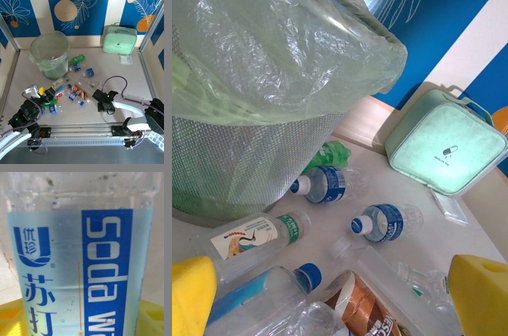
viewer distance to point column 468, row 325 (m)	0.085
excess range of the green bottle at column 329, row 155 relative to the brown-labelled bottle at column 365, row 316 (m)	0.217
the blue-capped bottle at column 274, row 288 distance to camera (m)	0.271
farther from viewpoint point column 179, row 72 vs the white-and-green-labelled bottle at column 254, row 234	white-and-green-labelled bottle at column 254, row 234
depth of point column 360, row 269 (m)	0.358
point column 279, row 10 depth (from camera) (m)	0.169
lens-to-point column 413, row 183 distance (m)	0.772
